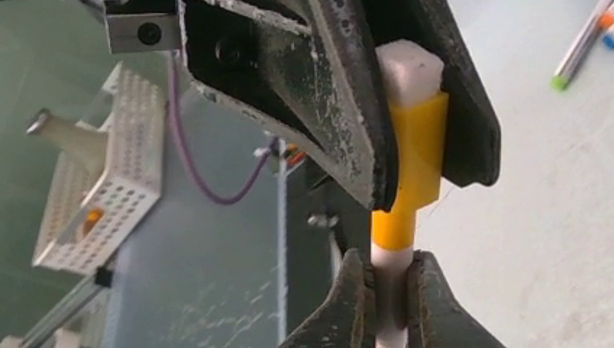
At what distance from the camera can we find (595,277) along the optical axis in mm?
325

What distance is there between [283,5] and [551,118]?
0.312m

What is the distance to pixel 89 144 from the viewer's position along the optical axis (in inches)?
36.67

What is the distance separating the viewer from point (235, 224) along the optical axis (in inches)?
27.16

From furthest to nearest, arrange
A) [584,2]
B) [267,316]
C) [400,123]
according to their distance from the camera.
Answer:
1. [267,316]
2. [584,2]
3. [400,123]

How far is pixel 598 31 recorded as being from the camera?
0.394 metres

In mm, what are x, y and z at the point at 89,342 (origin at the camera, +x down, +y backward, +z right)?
(227, -878, -288)

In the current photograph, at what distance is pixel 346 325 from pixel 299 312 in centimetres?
44.0

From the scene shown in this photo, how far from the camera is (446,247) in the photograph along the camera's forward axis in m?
0.428

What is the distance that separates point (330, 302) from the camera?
10.8 centimetres

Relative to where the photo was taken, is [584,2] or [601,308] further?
[584,2]

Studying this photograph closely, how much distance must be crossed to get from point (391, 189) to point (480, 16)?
44.0 centimetres

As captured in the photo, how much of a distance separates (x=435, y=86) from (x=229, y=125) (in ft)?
2.356

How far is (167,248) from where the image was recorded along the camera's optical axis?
806mm

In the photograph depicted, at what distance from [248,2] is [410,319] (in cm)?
7.9

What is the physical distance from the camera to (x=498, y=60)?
0.466 meters

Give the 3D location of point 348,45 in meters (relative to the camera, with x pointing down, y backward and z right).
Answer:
(-0.022, -0.109, 0.007)

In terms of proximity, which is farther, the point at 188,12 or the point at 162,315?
the point at 162,315

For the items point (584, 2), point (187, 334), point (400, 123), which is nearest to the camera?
point (400, 123)

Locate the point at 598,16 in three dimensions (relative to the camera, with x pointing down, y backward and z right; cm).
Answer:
(-10.4, -39.0, 19.2)

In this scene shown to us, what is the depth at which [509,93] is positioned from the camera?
441 mm

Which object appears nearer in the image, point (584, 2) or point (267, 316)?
point (584, 2)

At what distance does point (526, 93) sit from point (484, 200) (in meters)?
0.083
